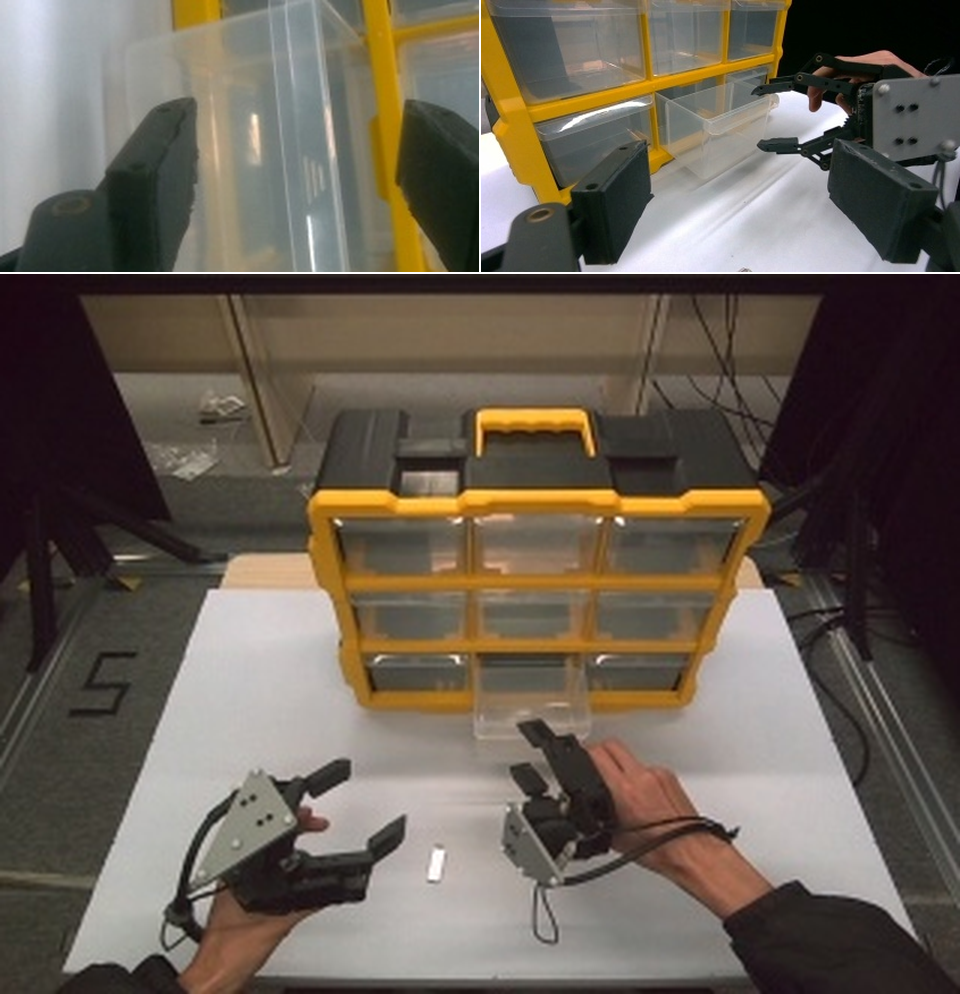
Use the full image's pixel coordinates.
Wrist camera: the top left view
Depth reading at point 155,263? 7.4cm
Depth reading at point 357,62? 20.5cm
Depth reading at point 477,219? 6.9cm
